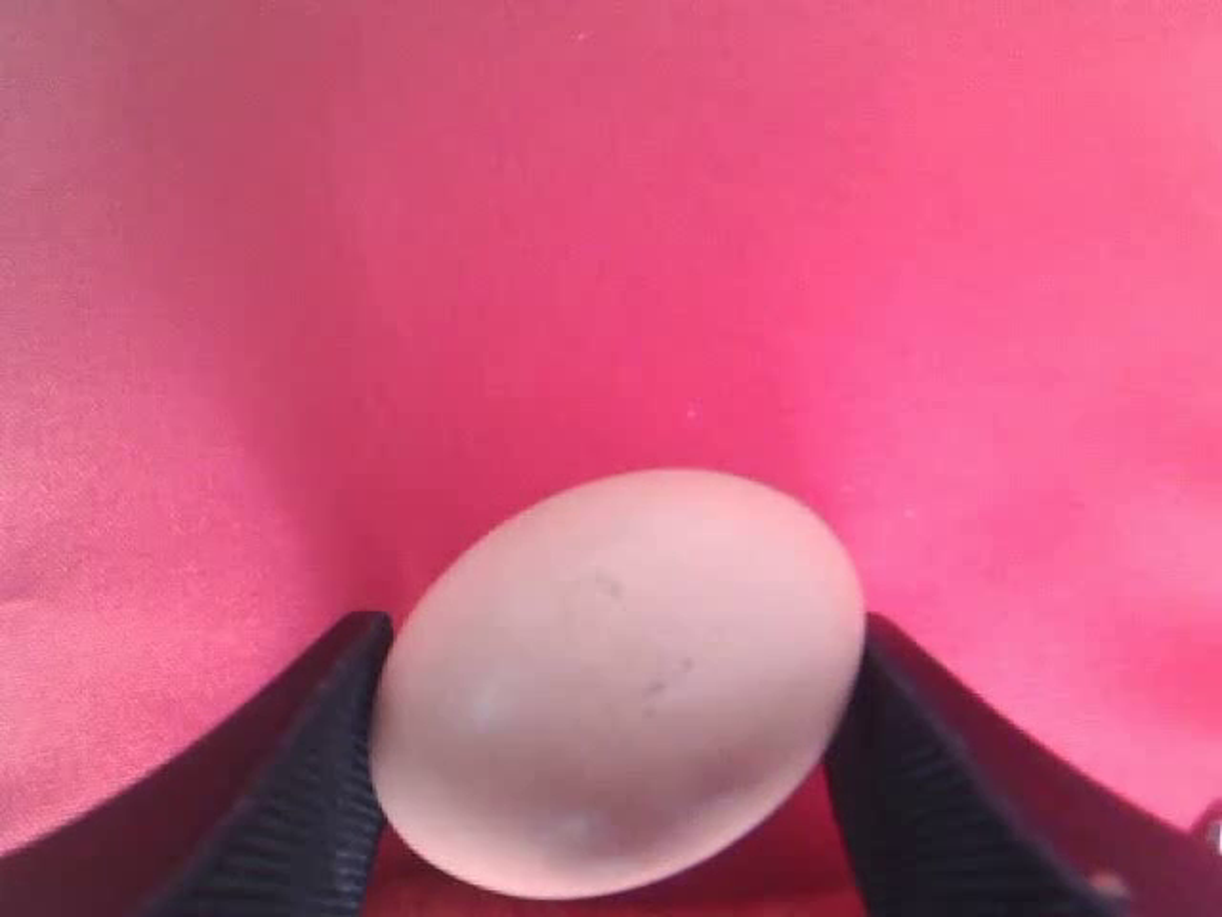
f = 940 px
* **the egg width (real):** 4.0cm.
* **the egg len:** 5.7cm.
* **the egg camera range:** 8.9cm.
